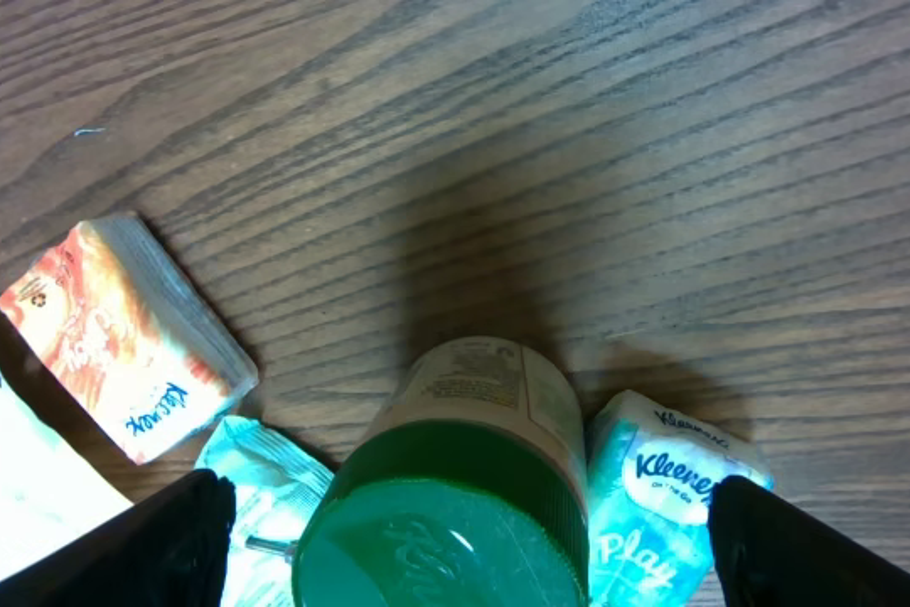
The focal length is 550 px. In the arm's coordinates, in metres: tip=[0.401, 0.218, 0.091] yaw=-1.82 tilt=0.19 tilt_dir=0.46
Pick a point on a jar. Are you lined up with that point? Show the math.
Jar: pixel (454, 504)
Where the gripper would land: (493, 443)
Gap right in the image ≈ -0.006 m
Gap up in the image ≈ -0.007 m
Image right, in the arm's axes = (cos(yaw), sin(yaw)) = (cos(-1.82), sin(-1.82)) = (-0.247, -0.969)
Image up, in the arm's axes = (-sin(yaw), cos(yaw)) = (0.969, -0.247)
Move = gap right * image right + gap up * image up = -0.006 * (-0.247, -0.969) + (-0.007) * (0.969, -0.247) = (-0.005, 0.008) m
Target = tip + move = (0.401, 0.218) + (-0.005, 0.008) = (0.396, 0.226) m
Length of the move = sqrt((-0.005)^2 + 0.008^2) = 0.009 m
Lined up (within 0.02 m)? 0.009 < 0.02, so yes
